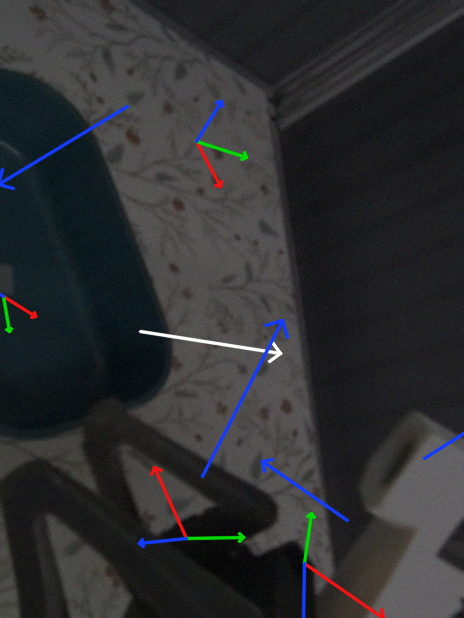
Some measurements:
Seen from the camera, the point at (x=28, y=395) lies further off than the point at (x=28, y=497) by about ten inches.
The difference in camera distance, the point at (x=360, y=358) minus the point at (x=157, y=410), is eight inches.
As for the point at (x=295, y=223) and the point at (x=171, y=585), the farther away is the point at (x=295, y=223).
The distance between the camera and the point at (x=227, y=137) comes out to twenty-seven inches.
